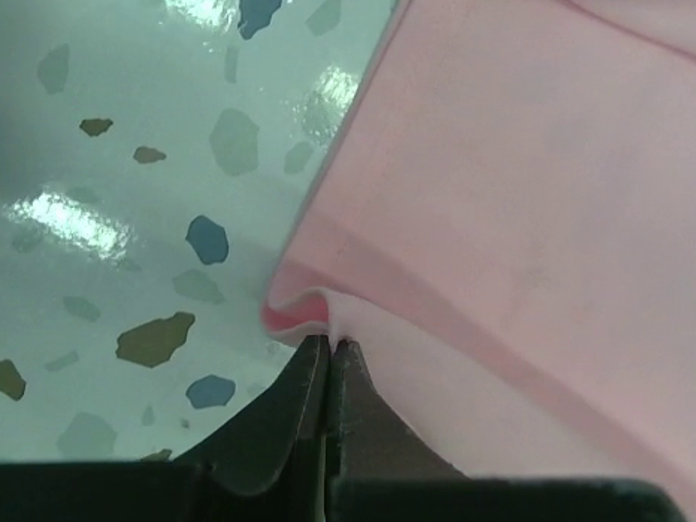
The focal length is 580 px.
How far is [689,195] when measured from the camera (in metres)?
0.207

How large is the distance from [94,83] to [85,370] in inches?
3.47

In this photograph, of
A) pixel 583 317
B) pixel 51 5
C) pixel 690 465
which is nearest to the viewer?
pixel 51 5

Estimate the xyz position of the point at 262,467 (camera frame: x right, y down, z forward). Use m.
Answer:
(-0.011, 0.026, 0.073)

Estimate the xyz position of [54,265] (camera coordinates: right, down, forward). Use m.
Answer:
(-0.088, 0.001, 0.177)

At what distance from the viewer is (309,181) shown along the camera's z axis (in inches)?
7.24

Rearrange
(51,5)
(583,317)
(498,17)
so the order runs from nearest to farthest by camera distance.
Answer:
1. (51,5)
2. (498,17)
3. (583,317)

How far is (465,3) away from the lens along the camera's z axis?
179 mm

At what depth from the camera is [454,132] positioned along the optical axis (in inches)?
7.38

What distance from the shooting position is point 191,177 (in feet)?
0.583

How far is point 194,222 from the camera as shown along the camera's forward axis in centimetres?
18.1

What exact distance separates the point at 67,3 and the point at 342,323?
12.3cm

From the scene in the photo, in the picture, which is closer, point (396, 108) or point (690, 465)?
point (396, 108)

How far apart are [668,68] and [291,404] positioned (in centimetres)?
17.8

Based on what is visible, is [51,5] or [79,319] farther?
[79,319]

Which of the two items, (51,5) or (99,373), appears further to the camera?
(99,373)

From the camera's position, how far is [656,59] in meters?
0.193

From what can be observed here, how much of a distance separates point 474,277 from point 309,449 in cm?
13.0

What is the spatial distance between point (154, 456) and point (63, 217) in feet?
0.275

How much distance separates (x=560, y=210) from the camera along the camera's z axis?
0.200 m

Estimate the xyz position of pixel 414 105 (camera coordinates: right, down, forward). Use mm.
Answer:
(21, -49, 184)

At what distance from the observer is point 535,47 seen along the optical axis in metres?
0.186

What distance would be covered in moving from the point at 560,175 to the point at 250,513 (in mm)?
179
